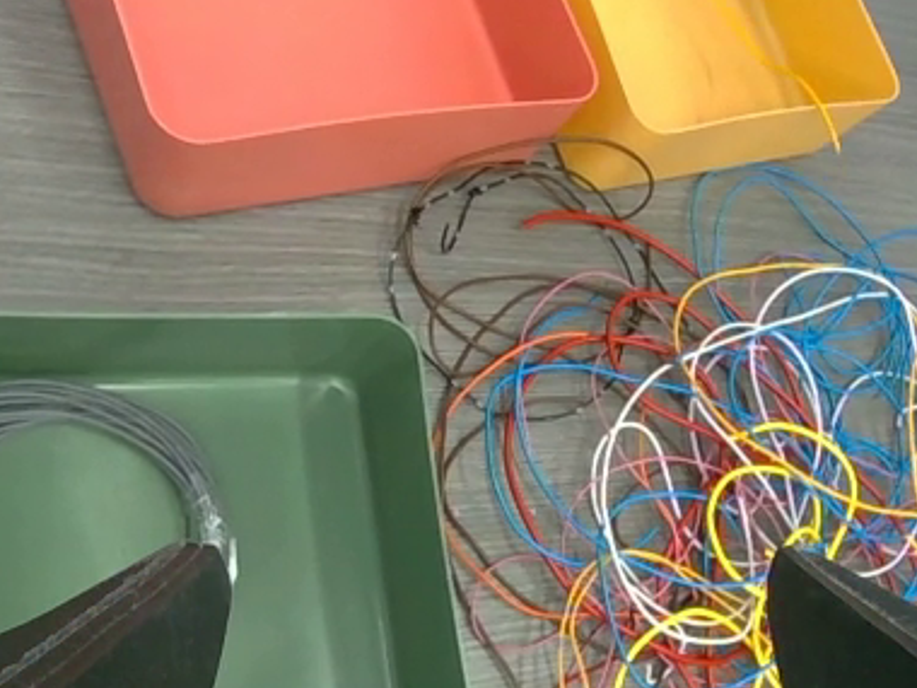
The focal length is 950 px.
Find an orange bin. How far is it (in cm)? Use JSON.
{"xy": [302, 35], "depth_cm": 39.6}
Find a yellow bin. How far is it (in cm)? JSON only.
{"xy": [737, 47], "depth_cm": 52.1}
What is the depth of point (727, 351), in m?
0.446
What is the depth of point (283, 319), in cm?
30.3
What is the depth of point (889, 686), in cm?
10.3
